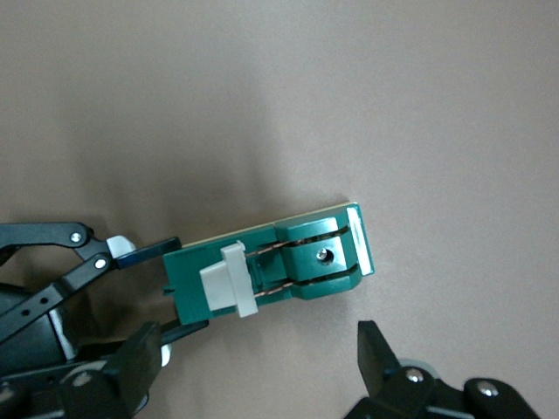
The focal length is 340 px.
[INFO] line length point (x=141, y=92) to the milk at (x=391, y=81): Can't see any milk.
[INFO] load switch pixel: (x=305, y=257)
[INFO] direct distance point (x=261, y=154)–point (x=312, y=81): 0.06 m.
[INFO] point (x=193, y=252) camera range: 0.19 m.
